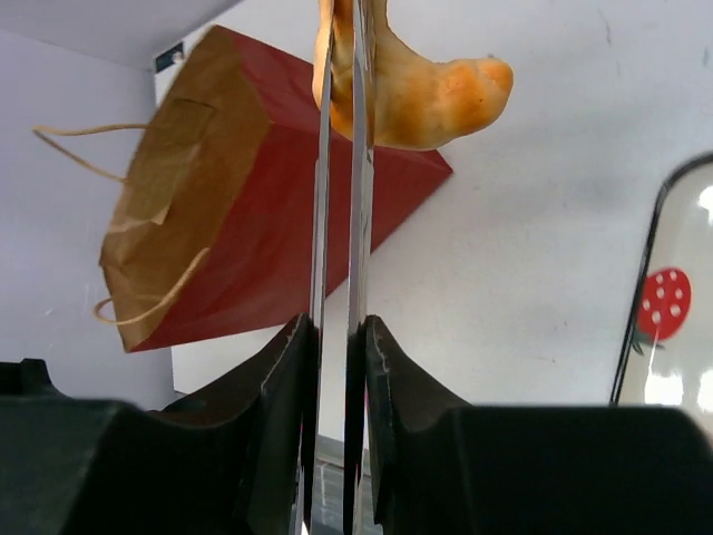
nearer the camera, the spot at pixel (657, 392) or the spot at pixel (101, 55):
the spot at pixel (657, 392)
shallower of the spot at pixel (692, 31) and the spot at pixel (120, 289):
the spot at pixel (692, 31)
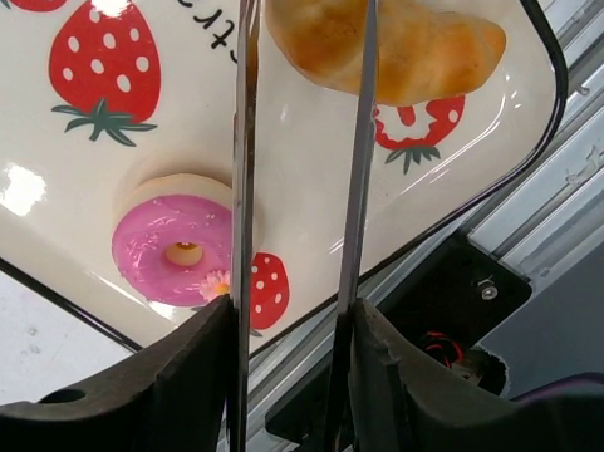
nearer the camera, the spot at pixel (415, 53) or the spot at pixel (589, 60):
the spot at pixel (415, 53)
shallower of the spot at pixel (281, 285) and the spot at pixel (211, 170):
the spot at pixel (211, 170)
